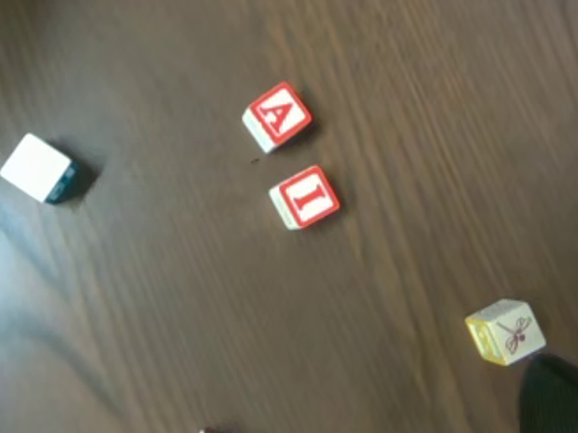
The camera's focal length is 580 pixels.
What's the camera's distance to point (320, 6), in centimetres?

39.5 cm

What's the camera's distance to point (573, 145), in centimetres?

42.9 cm

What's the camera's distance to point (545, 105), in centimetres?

42.6 cm

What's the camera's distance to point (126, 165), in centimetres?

35.9 cm

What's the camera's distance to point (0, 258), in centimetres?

33.9 cm

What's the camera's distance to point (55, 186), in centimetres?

32.5 cm

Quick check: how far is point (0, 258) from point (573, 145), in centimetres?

39.8 cm

